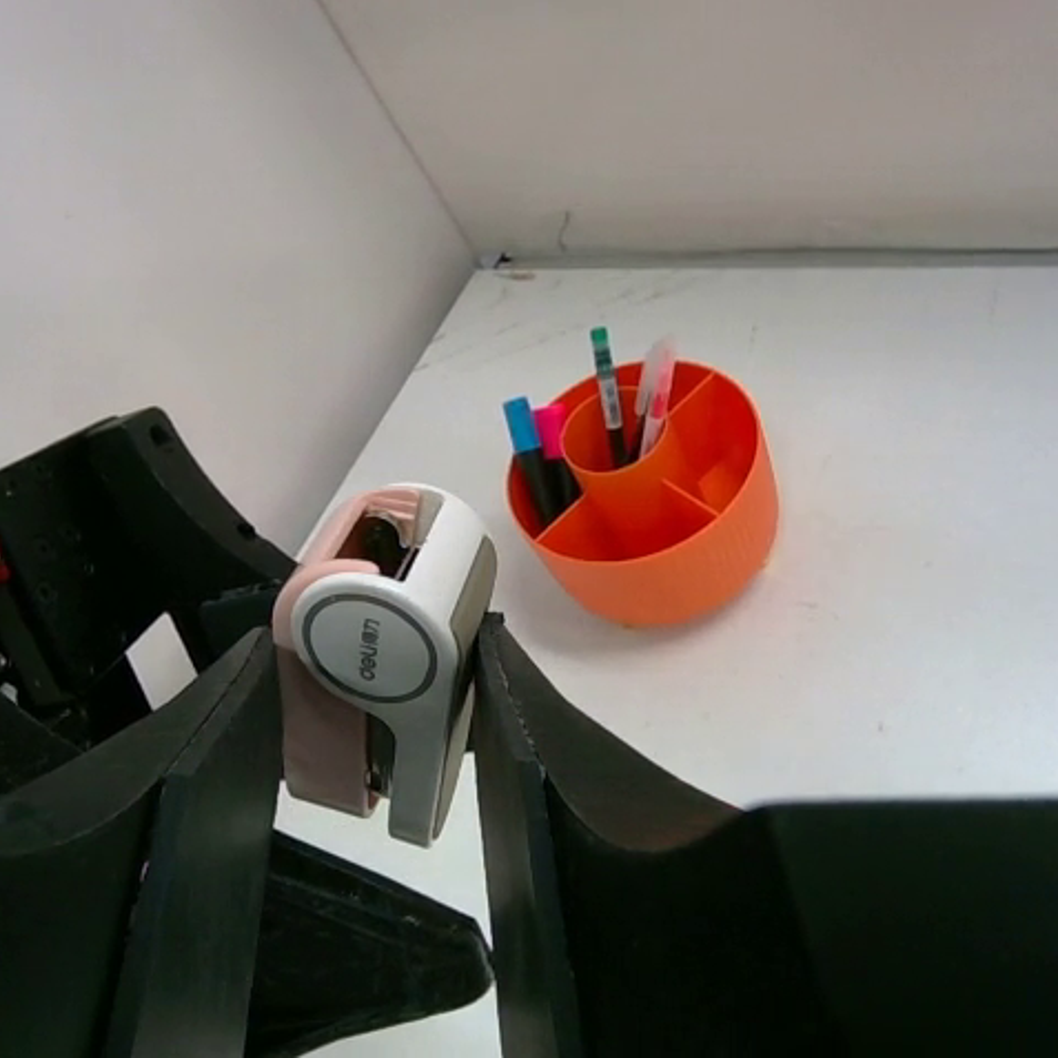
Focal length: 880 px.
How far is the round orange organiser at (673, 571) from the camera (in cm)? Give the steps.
True span ~ 14.5 cm
Opposite edges: (520, 527), (773, 473)
Span in the image = sqrt((773 - 520)**2 + (527 - 473)**2) = 259 px
Distance = focal length * true span / span in the image = 880 * 14.5 / 259 = 49.3 cm
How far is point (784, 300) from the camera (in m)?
0.64
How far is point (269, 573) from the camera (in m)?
0.21
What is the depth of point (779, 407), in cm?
58.7
